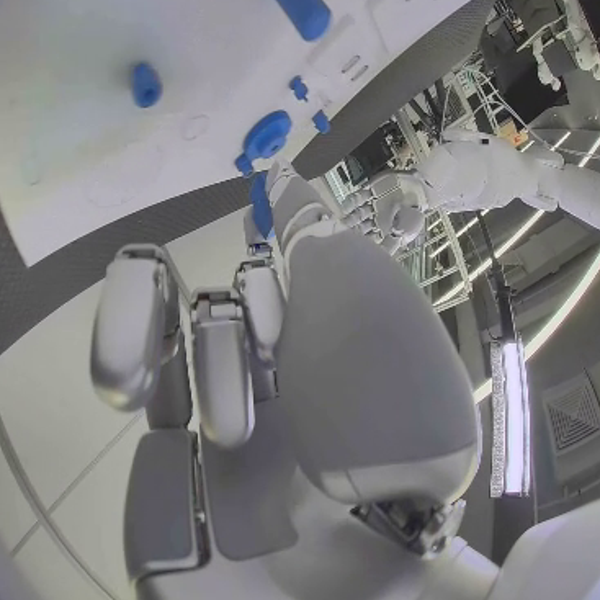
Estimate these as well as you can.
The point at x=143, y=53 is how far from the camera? Somewhere near 0.064 m.
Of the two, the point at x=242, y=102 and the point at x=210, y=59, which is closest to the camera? The point at x=210, y=59 is in front.
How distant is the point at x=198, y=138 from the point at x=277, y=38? About 0.097 m, straight-line.
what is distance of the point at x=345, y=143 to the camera The depth is 0.536 m.
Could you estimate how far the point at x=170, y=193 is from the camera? Estimated at 0.211 m.
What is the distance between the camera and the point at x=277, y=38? Close to 0.111 m.
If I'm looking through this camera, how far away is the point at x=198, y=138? The depth is 0.163 m.
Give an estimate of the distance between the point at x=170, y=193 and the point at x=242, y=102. The distance is about 0.117 m.
